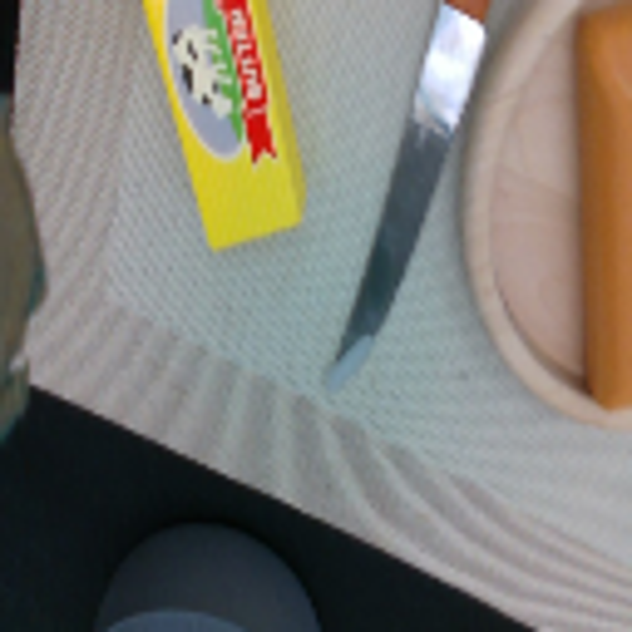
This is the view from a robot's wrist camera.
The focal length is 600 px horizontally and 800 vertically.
### Along the viewing direction, how far away is point (224, 461)?
a: 14.6 centimetres b: 27.8 centimetres c: 7.7 centimetres
b

### distance from camera to point (407, 392)?
a: 27.3 centimetres b: 7.1 centimetres c: 53.4 centimetres d: 13.9 centimetres
a

### In this picture, how far from the camera is point (570, 278)?
a: 96.3 centimetres b: 62.4 centimetres c: 26.2 centimetres d: 40.4 centimetres
c

### please estimate depth for point (629, 451)
a: 50.2 centimetres b: 30.1 centimetres
b

### What's the range from the camera to point (471, 362)?
a: 27.1 centimetres b: 17.0 centimetres
a

